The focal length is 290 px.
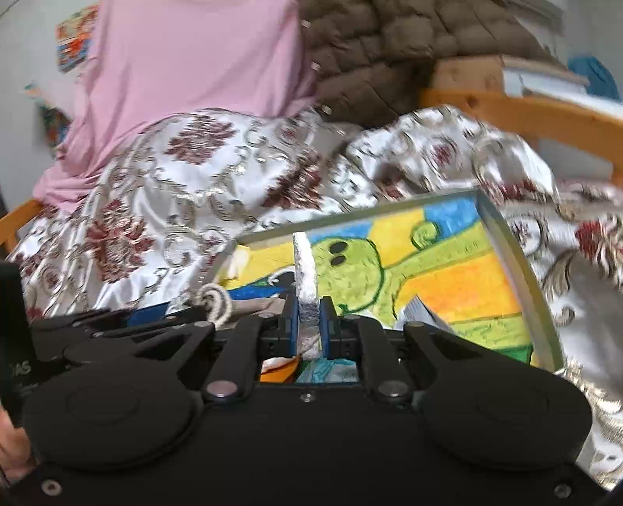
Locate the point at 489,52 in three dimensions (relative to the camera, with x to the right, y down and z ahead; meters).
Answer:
(0.346, -0.383, 0.399)

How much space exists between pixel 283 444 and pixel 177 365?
3.5 cm

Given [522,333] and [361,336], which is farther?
[522,333]

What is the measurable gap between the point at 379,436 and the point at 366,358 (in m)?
0.026

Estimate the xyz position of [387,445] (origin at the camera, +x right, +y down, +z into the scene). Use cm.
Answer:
(1.3, 3.7, 4.2)

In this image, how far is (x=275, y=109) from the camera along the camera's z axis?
0.840m

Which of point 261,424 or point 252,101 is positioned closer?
point 261,424

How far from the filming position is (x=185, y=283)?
40.7 centimetres

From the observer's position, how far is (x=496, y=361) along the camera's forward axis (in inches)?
2.42

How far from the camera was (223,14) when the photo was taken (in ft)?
2.287

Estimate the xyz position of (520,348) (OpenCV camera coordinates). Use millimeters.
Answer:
(150, 77, 161)

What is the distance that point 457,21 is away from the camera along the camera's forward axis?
41.4 centimetres

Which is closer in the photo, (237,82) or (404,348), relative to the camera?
(404,348)

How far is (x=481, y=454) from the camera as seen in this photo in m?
0.035

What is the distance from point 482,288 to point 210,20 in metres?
1.041

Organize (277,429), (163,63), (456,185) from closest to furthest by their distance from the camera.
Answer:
(277,429), (456,185), (163,63)

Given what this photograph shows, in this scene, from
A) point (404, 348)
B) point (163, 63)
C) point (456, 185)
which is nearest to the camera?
point (404, 348)

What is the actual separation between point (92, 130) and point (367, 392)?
979 mm

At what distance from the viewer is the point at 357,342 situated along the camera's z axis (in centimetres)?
8.7

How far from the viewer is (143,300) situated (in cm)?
37.9

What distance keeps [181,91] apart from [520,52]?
0.926 meters

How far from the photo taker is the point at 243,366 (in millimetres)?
65

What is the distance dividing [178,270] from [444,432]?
44.4 cm
